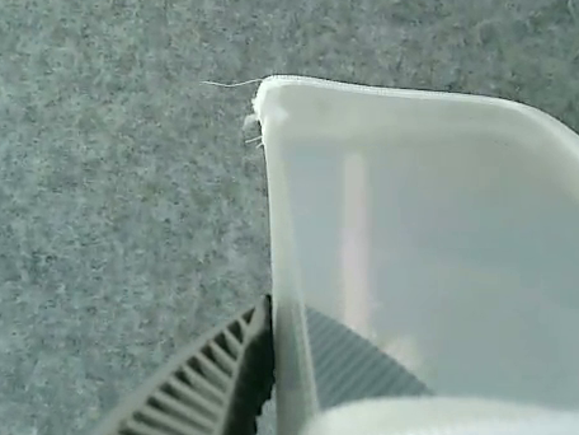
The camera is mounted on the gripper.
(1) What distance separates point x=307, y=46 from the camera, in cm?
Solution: That's 28 cm.
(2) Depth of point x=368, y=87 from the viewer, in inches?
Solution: Estimated at 10 in.
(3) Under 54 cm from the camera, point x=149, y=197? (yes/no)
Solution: Yes
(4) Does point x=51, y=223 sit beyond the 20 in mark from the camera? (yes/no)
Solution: No
